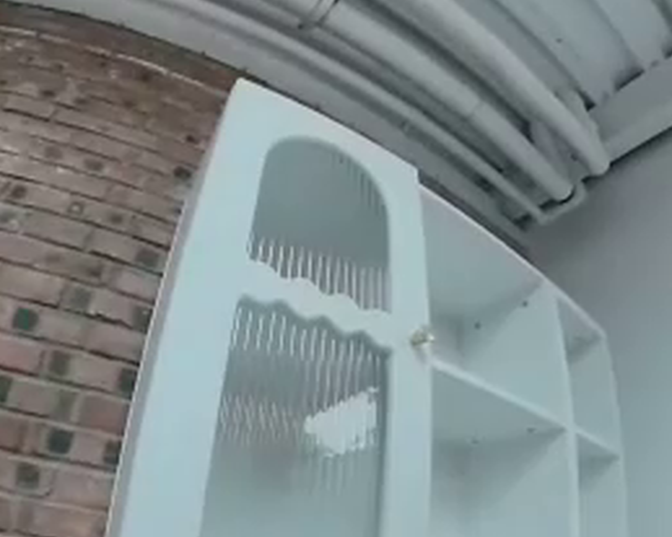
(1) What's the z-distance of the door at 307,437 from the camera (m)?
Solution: I'd estimate 0.329 meters.
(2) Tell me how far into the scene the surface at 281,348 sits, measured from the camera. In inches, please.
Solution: 14.1 inches or so.
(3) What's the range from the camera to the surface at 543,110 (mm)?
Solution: Roughly 1142 millimeters.
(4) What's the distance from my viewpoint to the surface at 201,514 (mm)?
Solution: I'd estimate 233 millimeters.
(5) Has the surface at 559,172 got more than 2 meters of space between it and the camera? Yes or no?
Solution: No
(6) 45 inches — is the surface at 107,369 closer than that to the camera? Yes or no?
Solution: Yes
